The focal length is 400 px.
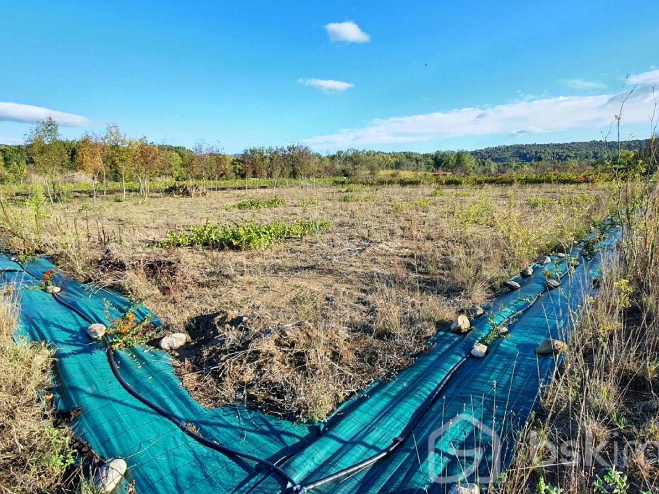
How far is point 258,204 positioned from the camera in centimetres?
1458

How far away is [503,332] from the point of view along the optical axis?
343 cm

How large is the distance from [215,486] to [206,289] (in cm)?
322

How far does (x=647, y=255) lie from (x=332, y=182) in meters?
29.4

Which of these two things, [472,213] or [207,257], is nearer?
[207,257]

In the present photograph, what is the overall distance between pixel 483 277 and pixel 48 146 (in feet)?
68.7

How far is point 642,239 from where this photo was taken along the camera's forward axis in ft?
11.9

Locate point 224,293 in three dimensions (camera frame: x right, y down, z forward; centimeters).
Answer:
(-122, 55, 499)

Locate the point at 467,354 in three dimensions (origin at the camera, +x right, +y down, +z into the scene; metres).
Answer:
(1.15, 0.89, 3.17)

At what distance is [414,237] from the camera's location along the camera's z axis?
785 centimetres

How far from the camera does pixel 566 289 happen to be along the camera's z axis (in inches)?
173

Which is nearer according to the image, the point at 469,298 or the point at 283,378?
the point at 283,378

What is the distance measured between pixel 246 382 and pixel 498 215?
606 centimetres

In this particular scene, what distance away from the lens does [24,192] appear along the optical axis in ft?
72.3

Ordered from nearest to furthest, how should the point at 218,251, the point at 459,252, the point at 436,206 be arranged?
1. the point at 459,252
2. the point at 218,251
3. the point at 436,206

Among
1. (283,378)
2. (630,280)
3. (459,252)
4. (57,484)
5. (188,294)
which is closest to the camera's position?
(57,484)

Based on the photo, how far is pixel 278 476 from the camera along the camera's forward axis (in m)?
2.12

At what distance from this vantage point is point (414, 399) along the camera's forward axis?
266 centimetres

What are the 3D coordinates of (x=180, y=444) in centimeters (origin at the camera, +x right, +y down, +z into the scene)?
(-85, 115, 245)

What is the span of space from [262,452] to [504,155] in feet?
220

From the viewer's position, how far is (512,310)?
3923 mm

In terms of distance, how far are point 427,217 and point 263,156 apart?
72.6 ft

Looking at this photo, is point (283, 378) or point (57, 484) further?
point (283, 378)
